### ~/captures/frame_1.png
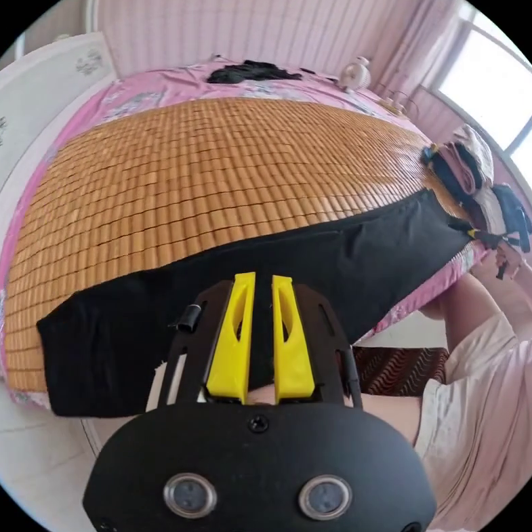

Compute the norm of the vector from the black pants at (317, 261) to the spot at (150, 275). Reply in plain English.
Looks like 31.0 centimetres.

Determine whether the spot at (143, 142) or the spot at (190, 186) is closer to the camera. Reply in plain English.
The spot at (190, 186), by the look of it.

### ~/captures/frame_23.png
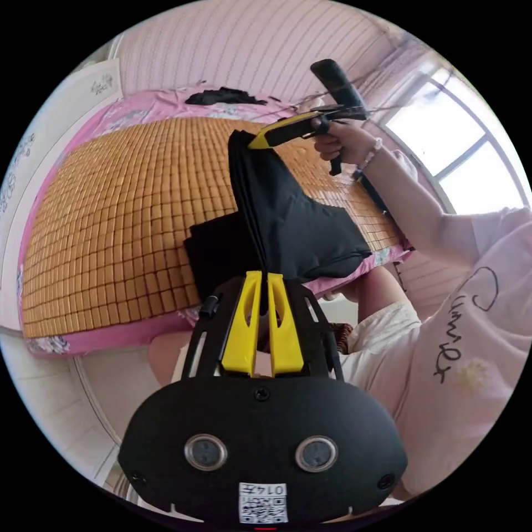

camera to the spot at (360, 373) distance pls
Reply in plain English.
26.5 centimetres, roughly.

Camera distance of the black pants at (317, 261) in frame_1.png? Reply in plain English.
Approximately 35.9 centimetres.

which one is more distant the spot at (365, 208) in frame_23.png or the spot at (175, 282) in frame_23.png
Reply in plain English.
The spot at (365, 208) in frame_23.png is deeper.

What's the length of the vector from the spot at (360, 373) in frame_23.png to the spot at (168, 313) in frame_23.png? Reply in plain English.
~43.9 centimetres

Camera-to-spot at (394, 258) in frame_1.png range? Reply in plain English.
The depth is 40.8 centimetres.

